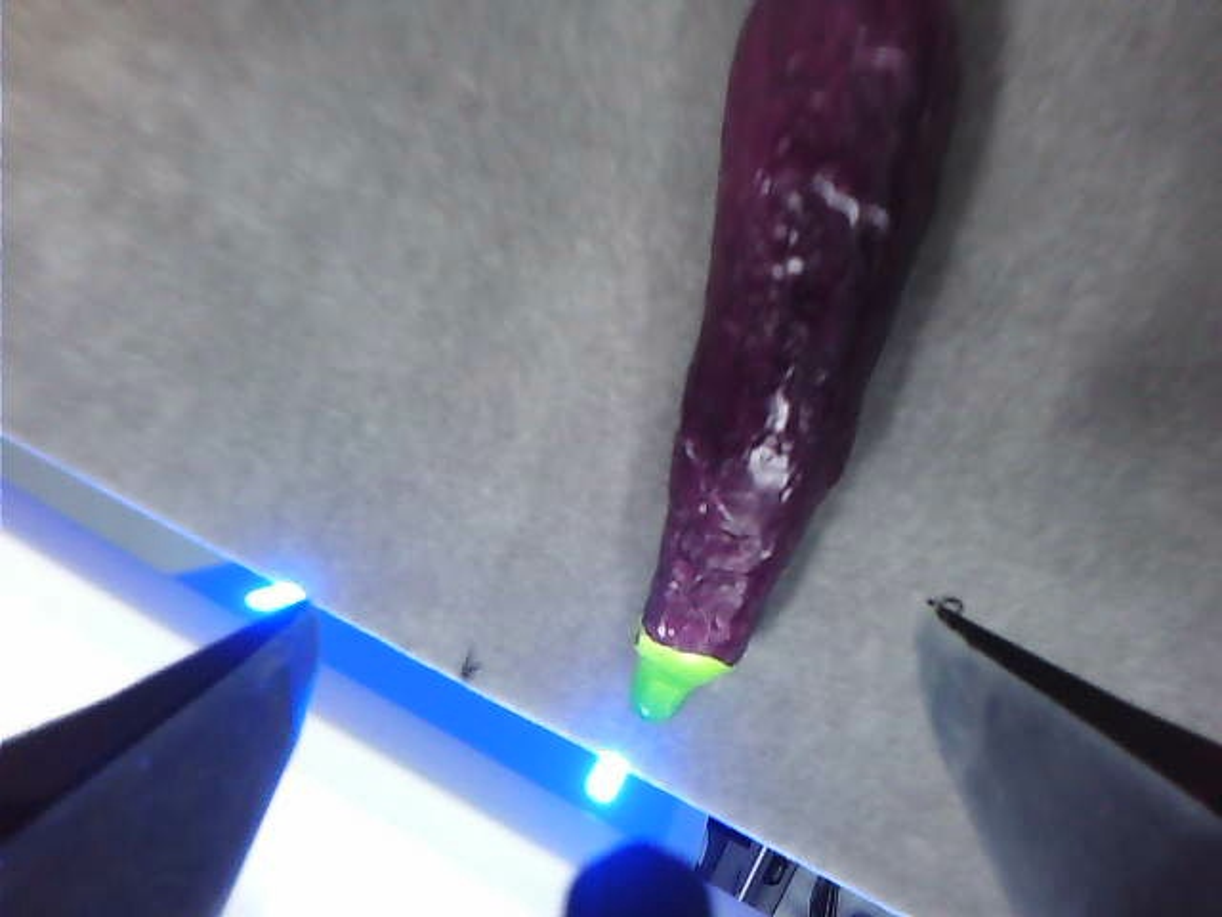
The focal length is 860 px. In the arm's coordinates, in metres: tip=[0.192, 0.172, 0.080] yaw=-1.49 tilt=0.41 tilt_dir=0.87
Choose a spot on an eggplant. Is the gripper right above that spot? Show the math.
Eggplant: pixel (812, 327)
Spot straight below the gripper: (689, 562)
Error right in the picture ≈ 0.024 m
Error up in the picture ≈ 0.047 m
Picture right, in the arm's axes = (cos(yaw), sin(yaw)) = (cos(-1.49), sin(-1.49)) = (0.081, -0.997)
Picture up, in the arm's axes = (-sin(yaw), cos(yaw)) = (0.997, 0.081)
Move = error right · picture right + error up · picture up = 0.024 · (0.081, -0.997) + 0.047 · (0.997, 0.081) = (0.049, -0.020) m
Goal = tip + move = (0.192, 0.172) + (0.049, -0.020) = (0.241, 0.152) m
Length of the move = √(0.049² + (-0.020)²) = 0.053 m
Lined up (within 0.02 m)? 0.053 ≥ 0.02, so no
